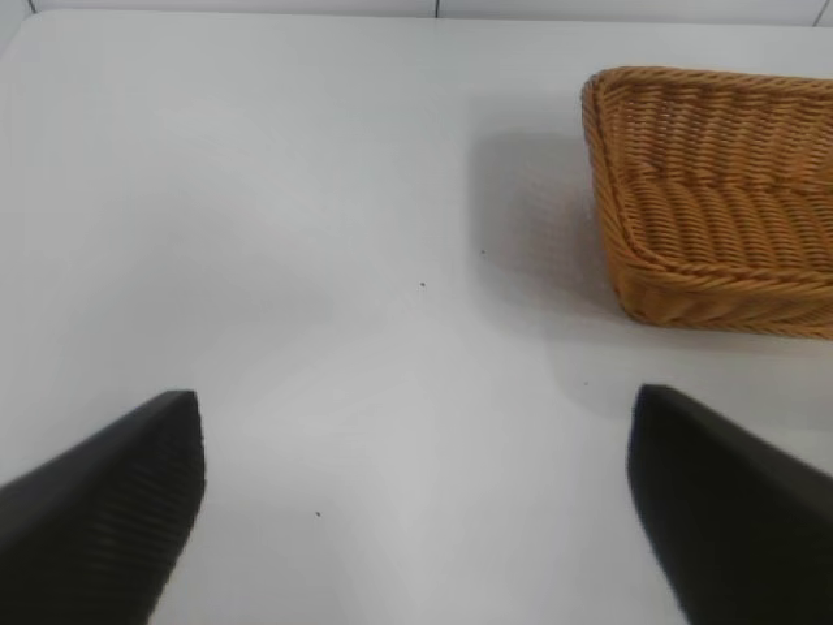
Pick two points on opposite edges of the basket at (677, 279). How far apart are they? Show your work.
Physical size ≈ 18.1 cm
Edges: (707, 70), (707, 328)
Size in pixels = 328 − 70 = 258 px
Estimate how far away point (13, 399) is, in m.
0.39
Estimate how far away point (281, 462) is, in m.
0.38
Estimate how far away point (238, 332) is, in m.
0.43
